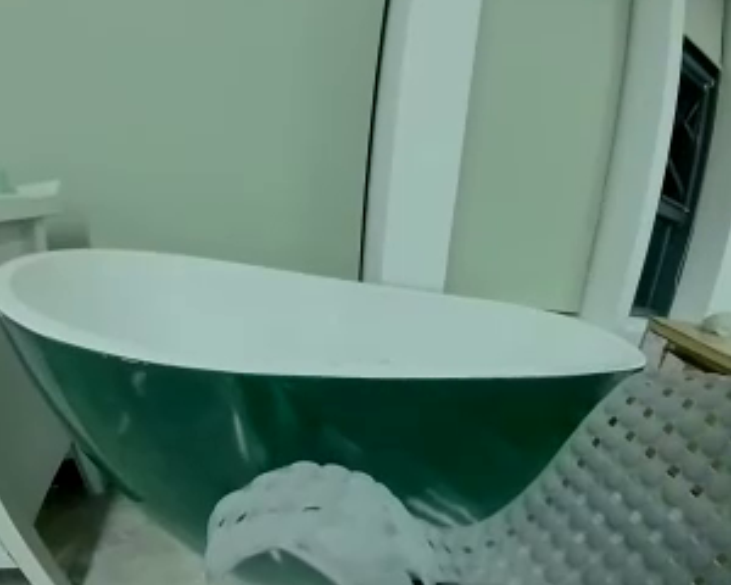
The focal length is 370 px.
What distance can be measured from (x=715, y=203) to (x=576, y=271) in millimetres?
894

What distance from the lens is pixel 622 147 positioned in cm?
121.1

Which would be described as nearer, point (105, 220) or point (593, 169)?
point (105, 220)

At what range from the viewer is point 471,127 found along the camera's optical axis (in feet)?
3.710

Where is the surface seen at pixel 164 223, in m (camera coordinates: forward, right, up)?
(0.967, -0.527, 0.200)

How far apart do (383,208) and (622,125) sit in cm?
100.9

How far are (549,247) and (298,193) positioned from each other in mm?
882

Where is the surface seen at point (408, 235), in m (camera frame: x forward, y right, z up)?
(1.029, 0.114, 0.158)

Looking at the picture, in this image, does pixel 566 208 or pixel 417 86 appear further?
pixel 566 208

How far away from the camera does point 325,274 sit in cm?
111.9

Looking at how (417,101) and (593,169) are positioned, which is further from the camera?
(593,169)

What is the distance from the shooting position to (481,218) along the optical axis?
3.908 feet

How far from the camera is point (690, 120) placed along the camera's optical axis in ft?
4.623

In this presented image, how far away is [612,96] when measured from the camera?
124.2 centimetres

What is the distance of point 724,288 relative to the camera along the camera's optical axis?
4.375 ft

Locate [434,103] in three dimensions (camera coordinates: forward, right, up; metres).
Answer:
(0.989, 0.172, 0.517)

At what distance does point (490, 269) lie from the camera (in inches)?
48.45

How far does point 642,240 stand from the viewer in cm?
117.0

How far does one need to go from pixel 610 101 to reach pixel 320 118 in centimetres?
108.7

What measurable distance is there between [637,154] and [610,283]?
19.49 inches

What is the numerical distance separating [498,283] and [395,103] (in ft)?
2.167
